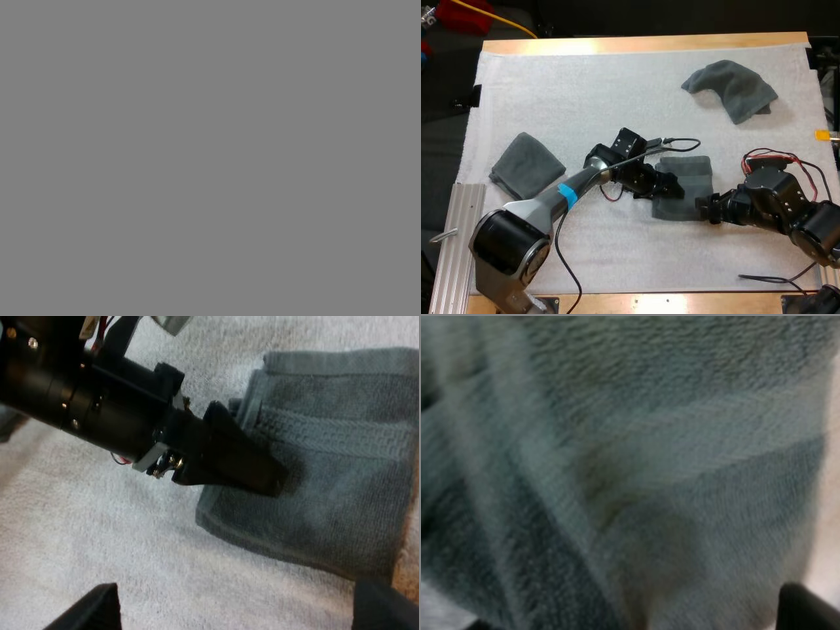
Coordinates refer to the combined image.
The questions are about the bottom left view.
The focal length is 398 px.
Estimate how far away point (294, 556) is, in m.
0.30
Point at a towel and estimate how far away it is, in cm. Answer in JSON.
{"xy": [341, 480], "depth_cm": 29.8}
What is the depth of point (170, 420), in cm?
23.3
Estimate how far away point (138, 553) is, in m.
0.38
